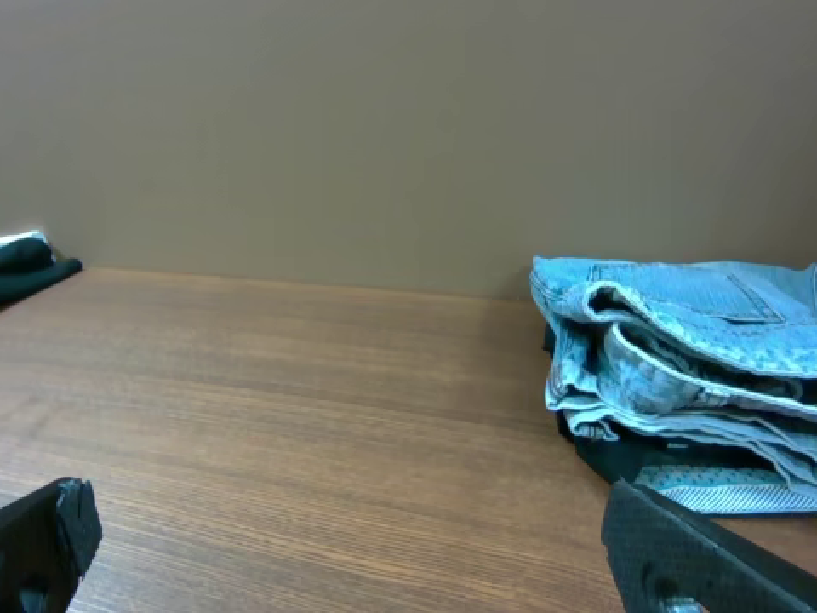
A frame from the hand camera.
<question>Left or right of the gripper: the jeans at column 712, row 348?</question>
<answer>Right</answer>
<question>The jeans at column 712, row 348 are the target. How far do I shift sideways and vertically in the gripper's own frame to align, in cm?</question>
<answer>Right: 21 cm, then down: 8 cm</answer>
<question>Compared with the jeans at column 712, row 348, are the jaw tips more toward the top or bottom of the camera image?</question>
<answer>Bottom</answer>
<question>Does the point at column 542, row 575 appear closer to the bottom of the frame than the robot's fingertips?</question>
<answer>Yes</answer>
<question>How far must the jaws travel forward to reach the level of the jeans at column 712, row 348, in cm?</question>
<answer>Approximately 21 cm</answer>
